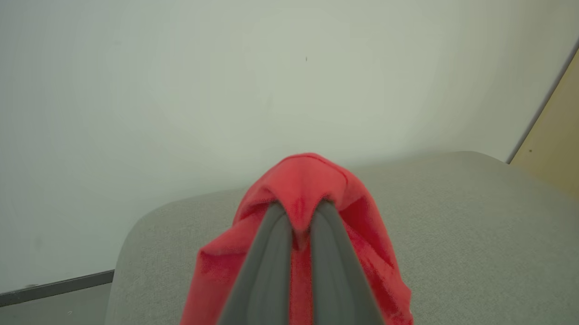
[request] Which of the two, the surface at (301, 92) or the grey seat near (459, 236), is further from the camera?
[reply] The surface at (301, 92)
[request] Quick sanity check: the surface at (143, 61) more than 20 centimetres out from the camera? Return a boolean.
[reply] True
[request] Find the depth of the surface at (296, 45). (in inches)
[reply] 16.7 inches
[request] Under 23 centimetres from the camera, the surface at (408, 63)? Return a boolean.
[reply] False
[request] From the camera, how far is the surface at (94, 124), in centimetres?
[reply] 39.8 centimetres
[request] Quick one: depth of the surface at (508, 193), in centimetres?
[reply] 41.6 centimetres
